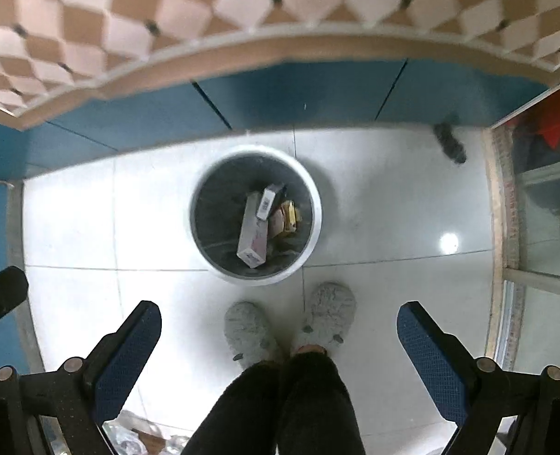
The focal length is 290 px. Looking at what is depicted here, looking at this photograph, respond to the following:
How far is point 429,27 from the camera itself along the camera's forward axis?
0.740 feet

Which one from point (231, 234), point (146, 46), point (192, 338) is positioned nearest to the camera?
point (146, 46)

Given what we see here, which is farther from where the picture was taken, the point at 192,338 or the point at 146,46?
the point at 192,338

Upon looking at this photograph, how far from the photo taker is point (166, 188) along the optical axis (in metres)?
0.802

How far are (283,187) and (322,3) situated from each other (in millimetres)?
430

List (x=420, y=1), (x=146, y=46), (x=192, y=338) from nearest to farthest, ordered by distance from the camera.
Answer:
(x=420, y=1) < (x=146, y=46) < (x=192, y=338)

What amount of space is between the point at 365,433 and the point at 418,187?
79.6cm

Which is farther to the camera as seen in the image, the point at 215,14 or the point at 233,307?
the point at 233,307

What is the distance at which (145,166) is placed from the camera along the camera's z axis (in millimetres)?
810

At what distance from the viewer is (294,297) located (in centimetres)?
76.8

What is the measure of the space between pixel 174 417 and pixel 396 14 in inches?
45.16

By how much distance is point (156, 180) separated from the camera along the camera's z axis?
806 mm

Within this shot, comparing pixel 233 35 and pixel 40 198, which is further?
pixel 40 198

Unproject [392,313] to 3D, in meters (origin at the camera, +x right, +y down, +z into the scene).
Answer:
(0.319, 0.244, 0.749)

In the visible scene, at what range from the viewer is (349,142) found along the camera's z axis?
0.768m

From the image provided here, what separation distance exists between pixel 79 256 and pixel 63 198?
0.233 metres

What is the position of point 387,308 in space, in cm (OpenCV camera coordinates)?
(30.2, 22.6, 75.0)

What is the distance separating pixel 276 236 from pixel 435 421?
852 millimetres

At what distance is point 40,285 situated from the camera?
0.849 m

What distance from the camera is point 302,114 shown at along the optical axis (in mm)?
613

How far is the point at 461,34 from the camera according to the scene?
0.225m

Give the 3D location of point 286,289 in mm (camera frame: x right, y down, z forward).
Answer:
(16, 167, 770)

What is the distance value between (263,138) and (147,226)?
431 mm
